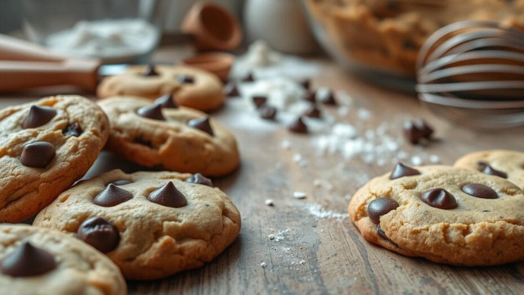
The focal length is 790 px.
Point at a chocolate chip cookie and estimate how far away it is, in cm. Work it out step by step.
Position in the image: (148, 220)
Edges: (42, 211), (240, 227)
Apparent size = sqrt((240 - 42)^2 + (227 - 211)^2) = 199 px
Real size ≈ 8.7 cm
Distance = focal length * real size / apparent size = 790 * 8.7 / 199 = 34.5 cm
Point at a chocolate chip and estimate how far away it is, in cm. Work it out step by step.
Position in the image: (98, 233)
Edges: (80, 225), (118, 242)
Apparent size = sqrt((118 - 80)^2 + (242 - 225)^2) = 42 px
Real size ≈ 1.8 cm
Distance = focal length * real size / apparent size = 790 * 1.8 / 42 = 33.9 cm
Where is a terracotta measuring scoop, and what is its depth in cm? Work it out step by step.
Position in the image: (212, 27)
Edges: (186, 14), (240, 42)
Apparent size = sqrt((240 - 186)^2 + (42 - 14)^2) = 61 px
Real size ≈ 4.7 cm
Distance = focal length * real size / apparent size = 790 * 4.7 / 61 = 60.9 cm
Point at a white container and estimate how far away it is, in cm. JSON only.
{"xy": [277, 14], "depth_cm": 63.0}
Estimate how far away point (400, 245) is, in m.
0.36
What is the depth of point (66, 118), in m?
0.38
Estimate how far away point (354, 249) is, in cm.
36.5
